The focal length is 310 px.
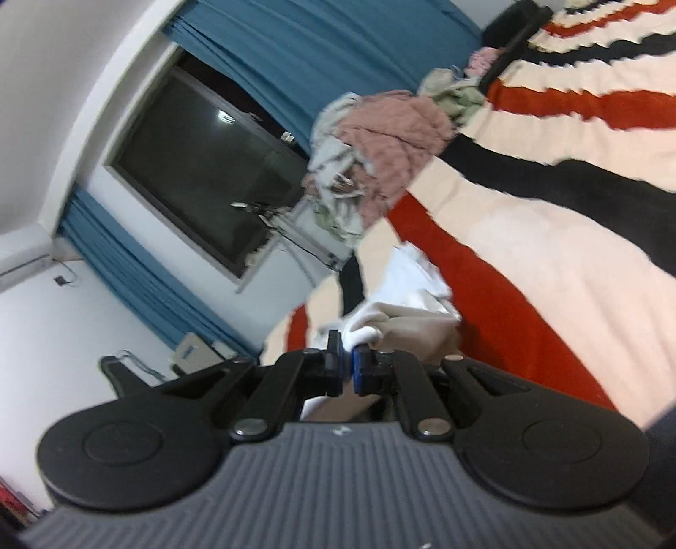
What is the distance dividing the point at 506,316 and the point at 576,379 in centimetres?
11.3

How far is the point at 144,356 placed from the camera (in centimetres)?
187.7

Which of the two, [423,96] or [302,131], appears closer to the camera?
[423,96]

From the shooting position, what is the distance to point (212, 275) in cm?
211.5

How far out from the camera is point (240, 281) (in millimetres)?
2140

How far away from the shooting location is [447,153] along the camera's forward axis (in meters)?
0.716

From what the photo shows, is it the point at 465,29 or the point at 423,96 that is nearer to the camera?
the point at 423,96

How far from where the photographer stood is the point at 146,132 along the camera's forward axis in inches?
72.92

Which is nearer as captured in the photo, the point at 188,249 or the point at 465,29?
the point at 465,29

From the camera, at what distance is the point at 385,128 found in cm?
123.4

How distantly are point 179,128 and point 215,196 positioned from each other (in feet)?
1.934

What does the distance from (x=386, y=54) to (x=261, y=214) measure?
1.230 m

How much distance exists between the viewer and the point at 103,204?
191.3 centimetres

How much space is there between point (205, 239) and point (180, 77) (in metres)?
1.240

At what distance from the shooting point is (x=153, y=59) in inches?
61.72

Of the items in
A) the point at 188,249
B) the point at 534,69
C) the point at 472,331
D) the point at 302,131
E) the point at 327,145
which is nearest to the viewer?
the point at 472,331

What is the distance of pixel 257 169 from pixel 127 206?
1078 millimetres

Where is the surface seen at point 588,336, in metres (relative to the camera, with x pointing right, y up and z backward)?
(0.187, -0.057, -0.180)

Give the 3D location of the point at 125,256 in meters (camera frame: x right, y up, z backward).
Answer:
(-1.634, 0.045, -1.937)

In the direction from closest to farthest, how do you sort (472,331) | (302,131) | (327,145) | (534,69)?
(472,331)
(534,69)
(327,145)
(302,131)

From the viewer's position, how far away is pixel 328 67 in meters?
1.629

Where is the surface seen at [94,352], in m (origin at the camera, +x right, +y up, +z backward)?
(-1.639, -0.593, -1.515)

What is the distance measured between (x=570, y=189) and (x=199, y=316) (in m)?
2.289
